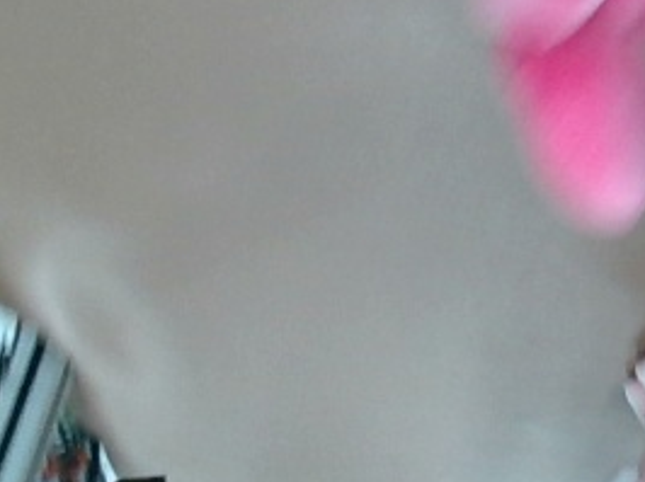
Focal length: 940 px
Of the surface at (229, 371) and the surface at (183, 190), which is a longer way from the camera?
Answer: surface at (229, 371)
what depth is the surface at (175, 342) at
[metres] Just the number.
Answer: 0.840
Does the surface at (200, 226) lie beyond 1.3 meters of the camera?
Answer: no
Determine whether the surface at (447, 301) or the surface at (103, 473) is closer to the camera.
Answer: surface at (447, 301)
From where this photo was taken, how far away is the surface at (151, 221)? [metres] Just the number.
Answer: 0.673
